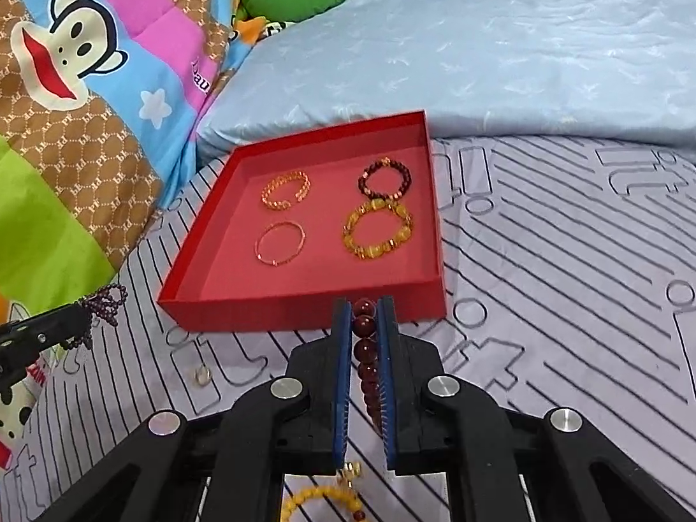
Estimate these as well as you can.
Is the red tray located at 215,287's width under 20 in?
Yes

Seen from the camera, which is farther off, the light blue quilt located at 534,48 or the red tray located at 215,287?
The light blue quilt

Depth reading at the colourful quilt located at 49,160?
14.8 in

Straight-line distance, the light blue quilt located at 534,48 to the colourful quilt located at 49,160?
27.1 in

